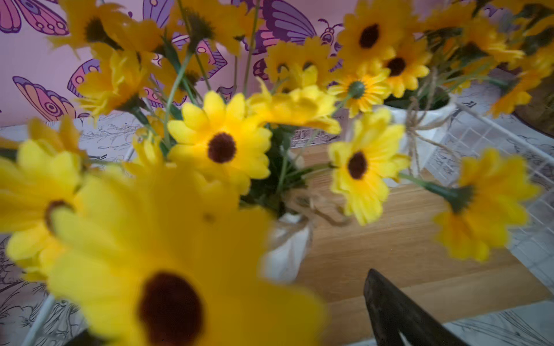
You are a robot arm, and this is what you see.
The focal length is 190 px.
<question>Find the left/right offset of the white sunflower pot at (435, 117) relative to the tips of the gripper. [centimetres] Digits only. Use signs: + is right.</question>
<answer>13.5</answer>
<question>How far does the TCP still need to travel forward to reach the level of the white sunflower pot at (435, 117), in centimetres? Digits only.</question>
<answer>9.5</answer>
